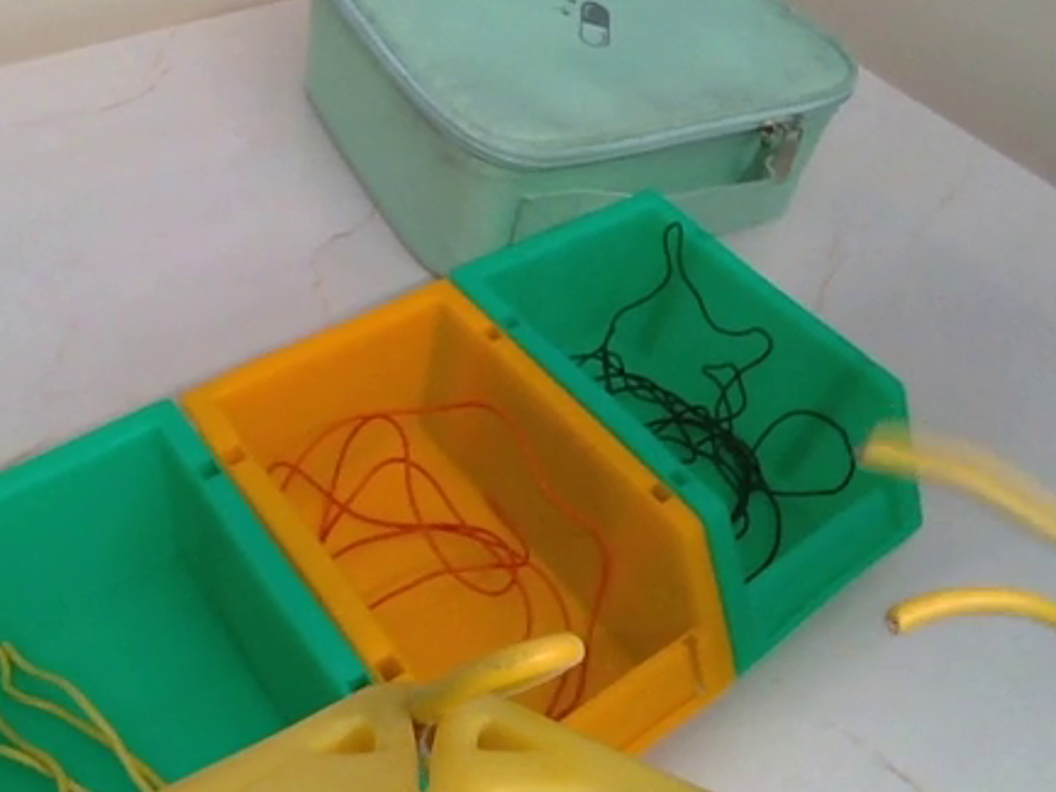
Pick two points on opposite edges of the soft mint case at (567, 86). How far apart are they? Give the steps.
Real span ≈ 29.4 cm
Edges: (320, 113), (846, 56)
Span in the image = √((846 - 320)² + (113 - 56)²) = 529 px
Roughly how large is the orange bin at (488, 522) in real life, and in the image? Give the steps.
Real span ≈ 18.1 cm
Edges: (334, 328), (647, 745)
Span in the image = √((647 - 334)² + (745 - 328)²) = 521 px
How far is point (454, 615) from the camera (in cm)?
37.0
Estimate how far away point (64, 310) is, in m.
0.454
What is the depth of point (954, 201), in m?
0.604
